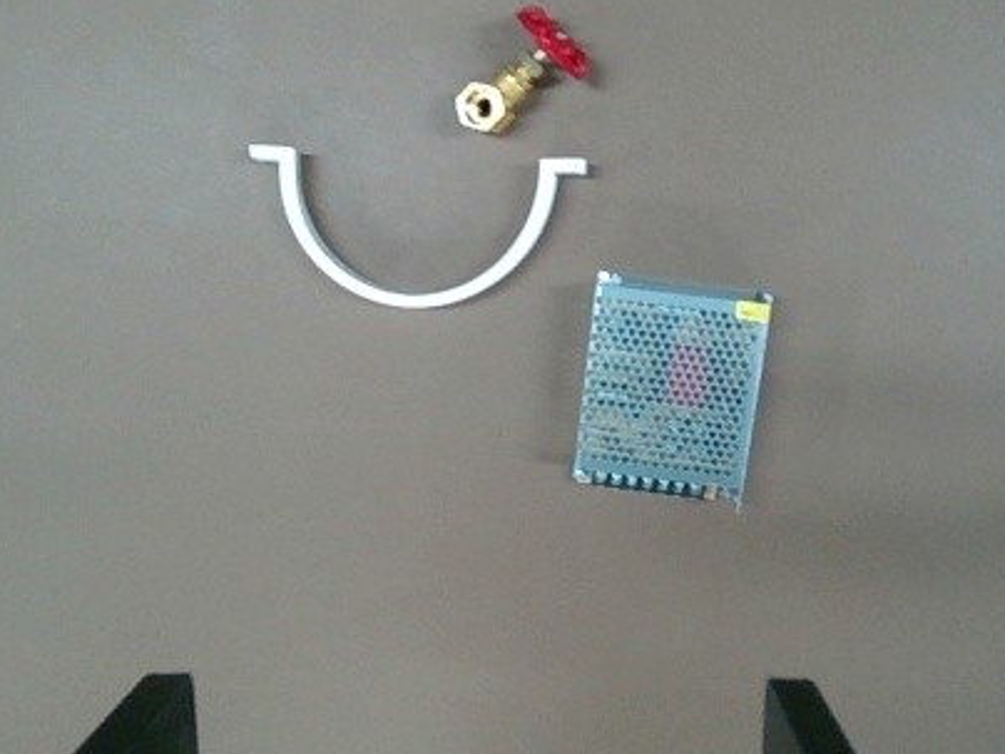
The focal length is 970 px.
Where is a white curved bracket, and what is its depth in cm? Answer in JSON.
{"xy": [274, 155], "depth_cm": 56.6}
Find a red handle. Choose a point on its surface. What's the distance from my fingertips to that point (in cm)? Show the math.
Where the fingertips would meet: at (479, 731), depth ≈ 16.4 cm
Red handle: at (568, 55), depth ≈ 53.3 cm
Ahead = object depth − fingertip depth = 53.3 − 16.4 = 36.9 cm
Right of the fingertips ≈ 2.6 cm
Down from the fingertips ≈ -23.4 cm
Total distance = √(ahead² + right² + down²) = √(36.9² + 2.6² + (-23.4)²) = 43.8 cm
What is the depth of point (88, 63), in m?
0.589
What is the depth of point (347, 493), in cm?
61.6
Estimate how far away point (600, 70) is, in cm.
57.2
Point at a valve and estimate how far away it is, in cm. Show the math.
Pixel: (486, 108)
Edge pixels: (469, 127), (564, 32)
Size in pixels = √((564 − 469)² + (127 − 32)²) = 134 px
Real size ≈ 7.5 cm
Depth = focal length × real size / size in pixels = 970 × 7.5 / 134 = 54.3 cm
